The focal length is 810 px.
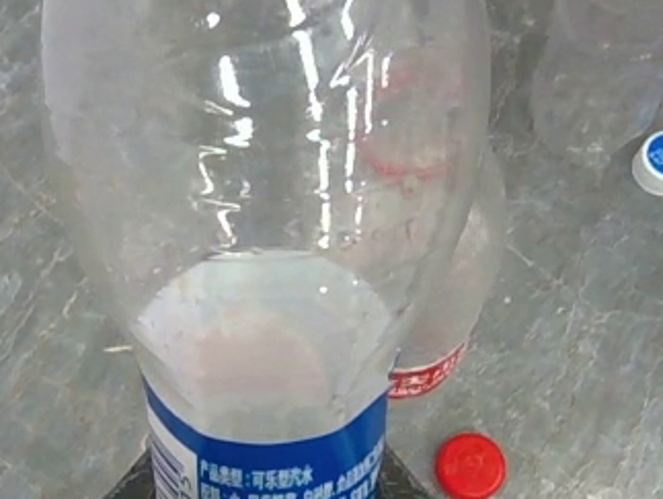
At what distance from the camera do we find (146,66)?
0.274 ft

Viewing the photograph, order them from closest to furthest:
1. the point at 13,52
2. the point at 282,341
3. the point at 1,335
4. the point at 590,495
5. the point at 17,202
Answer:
the point at 282,341 → the point at 590,495 → the point at 1,335 → the point at 17,202 → the point at 13,52

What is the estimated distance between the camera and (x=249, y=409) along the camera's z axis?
8.1cm

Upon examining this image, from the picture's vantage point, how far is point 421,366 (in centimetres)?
30.6

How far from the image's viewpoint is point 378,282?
0.087 m

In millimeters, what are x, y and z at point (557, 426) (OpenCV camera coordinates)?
(108, 85, 383)

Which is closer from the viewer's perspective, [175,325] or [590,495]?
[175,325]

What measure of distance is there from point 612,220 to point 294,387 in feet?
1.225

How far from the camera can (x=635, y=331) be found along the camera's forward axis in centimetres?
40.0

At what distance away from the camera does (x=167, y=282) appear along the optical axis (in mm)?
82

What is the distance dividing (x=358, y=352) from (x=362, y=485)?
1.8 centimetres

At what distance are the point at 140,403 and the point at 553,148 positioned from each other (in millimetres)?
253

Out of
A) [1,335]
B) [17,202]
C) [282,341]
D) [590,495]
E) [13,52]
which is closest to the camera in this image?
[282,341]

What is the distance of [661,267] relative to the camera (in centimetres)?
41.3

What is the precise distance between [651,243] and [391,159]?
36.4 centimetres

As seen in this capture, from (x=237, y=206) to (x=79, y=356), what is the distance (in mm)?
353

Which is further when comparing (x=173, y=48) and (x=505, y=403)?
(x=505, y=403)

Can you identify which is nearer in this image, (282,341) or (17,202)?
(282,341)

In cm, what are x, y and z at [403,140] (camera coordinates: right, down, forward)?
(0.8, -1.1, 8.9)

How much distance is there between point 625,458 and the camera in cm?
37.5

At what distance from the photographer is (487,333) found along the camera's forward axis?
0.403 meters

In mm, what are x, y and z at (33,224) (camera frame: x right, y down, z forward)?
(-165, -13, 440)
